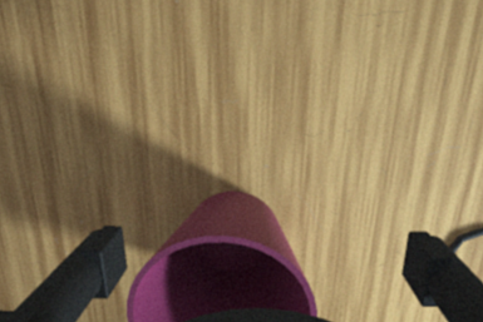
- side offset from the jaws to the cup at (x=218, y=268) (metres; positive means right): -0.031
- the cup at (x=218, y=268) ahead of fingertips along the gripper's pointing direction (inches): 3.6
